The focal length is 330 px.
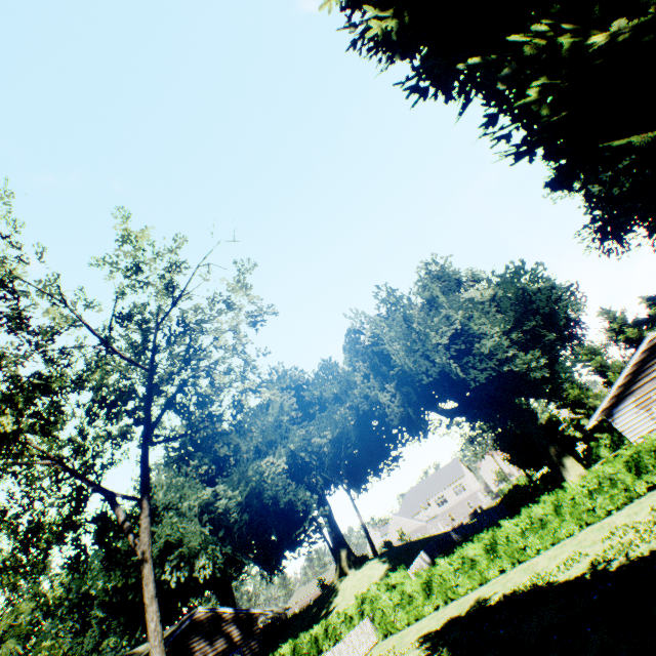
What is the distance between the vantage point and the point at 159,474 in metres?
38.2

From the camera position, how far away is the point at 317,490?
45.1 metres

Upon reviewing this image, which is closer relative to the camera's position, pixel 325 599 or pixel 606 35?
pixel 606 35

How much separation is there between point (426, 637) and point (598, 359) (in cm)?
4203

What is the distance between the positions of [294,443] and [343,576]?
67.6ft

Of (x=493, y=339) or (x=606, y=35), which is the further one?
(x=493, y=339)

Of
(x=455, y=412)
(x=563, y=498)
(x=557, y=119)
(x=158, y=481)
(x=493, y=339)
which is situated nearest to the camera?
(x=557, y=119)

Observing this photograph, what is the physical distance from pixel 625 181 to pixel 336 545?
5021 centimetres

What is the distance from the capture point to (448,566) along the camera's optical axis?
19094 mm

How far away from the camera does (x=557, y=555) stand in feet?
50.6

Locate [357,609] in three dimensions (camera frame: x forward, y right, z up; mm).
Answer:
(27797, 2476, -23845)

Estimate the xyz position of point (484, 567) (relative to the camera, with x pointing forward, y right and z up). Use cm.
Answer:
(1823, 869, -1331)

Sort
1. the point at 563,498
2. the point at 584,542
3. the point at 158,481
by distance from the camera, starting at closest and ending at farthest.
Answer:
the point at 584,542 < the point at 563,498 < the point at 158,481

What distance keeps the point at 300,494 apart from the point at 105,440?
23128 mm

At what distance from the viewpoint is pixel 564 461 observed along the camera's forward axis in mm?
28875

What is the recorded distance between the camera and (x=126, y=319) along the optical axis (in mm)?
14977

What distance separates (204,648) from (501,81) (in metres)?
31.5

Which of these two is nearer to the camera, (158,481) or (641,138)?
(641,138)

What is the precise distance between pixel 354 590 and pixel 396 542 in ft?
116

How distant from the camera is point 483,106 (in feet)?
23.9

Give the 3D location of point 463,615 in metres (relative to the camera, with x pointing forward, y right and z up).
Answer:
(15.28, 6.33, -13.39)

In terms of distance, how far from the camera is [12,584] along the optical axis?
29984 millimetres

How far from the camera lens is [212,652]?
2144 centimetres
